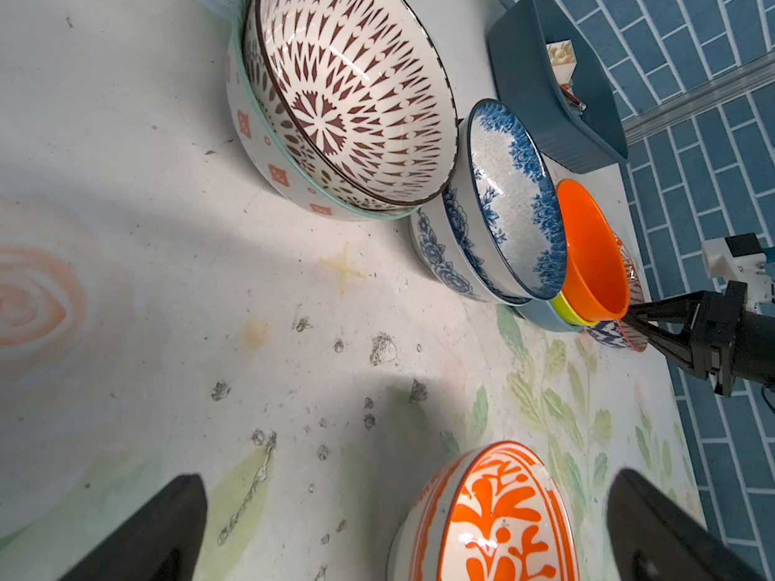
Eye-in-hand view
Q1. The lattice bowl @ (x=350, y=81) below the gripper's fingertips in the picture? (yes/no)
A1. no

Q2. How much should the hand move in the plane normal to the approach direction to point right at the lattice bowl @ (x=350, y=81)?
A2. left by 1.2 in, up by 2.3 in

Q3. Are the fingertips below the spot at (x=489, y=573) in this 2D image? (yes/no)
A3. no

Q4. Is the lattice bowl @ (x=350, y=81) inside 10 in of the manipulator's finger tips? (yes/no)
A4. yes

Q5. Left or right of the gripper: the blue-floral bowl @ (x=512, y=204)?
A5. right

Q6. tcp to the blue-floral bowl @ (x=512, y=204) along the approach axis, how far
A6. approx. 8.9 in

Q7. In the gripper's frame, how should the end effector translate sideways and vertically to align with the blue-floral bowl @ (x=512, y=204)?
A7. right by 3.2 in, down by 1.2 in

